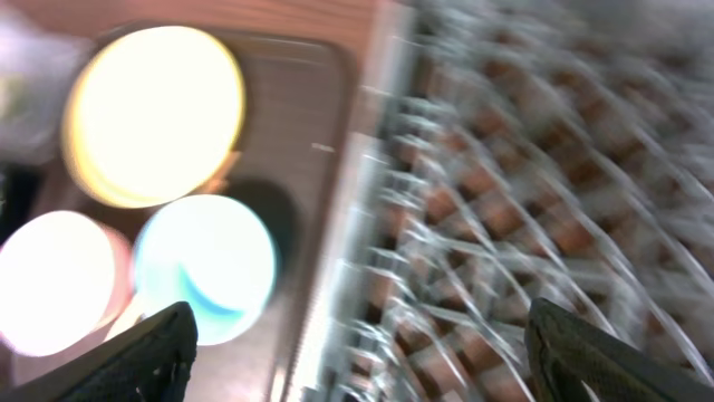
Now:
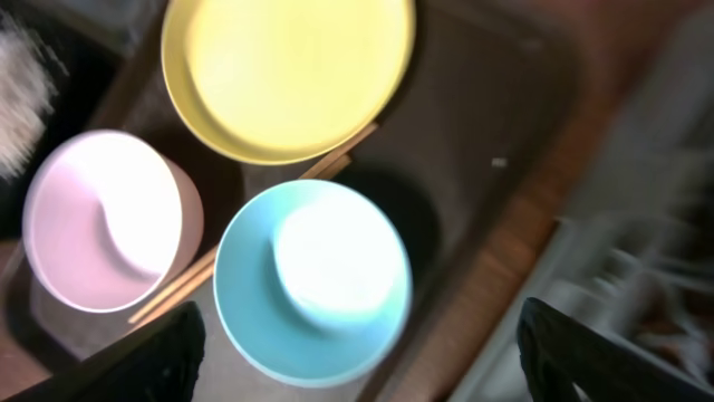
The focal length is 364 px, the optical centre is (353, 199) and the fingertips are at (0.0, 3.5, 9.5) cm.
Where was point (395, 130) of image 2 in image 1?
[253, 151]
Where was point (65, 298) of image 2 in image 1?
[23, 352]
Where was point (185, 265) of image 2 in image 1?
[121, 305]
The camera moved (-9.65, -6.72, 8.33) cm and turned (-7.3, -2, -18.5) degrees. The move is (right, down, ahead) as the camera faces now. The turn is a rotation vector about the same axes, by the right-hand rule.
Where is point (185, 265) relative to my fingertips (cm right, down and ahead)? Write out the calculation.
In image 1: (121, 305)
Lens distortion: small
With the camera's turn undone = (121, 305) rotated by (7.3, 2, 18.5) degrees = (128, 182)
Disparity in y = 182 − 265 = -83 px
Pixels from centre = 182 − 199 = -17 px
Depth = (focal length × move down − pixels from centre × move ahead) ÷ disparity = (364 × (-6.72) − (-17) × 8.33) ÷ (-83) = (-2446.08 − (-141.61)) ÷ (-83) = -2304.47 ÷ (-83) = 27.8 cm
Right of the camera = (x − centre x) × depth ÷ focal length = (185 − 353) × 27.8 ÷ 364 = -12.8 cm
Down from the camera = (y − centre y) × depth ÷ focal length = (265 − 199) × 27.8 ÷ 364 = 5.0 cm
From the fingertips = (right, down, depth) − fingertips = (-12.8, 5.0, 27.8) − (0.0, 3.5, 9.5) = (-12.8, 1.5, 18.3) cm
Would the fingertips close on that exact spot? no
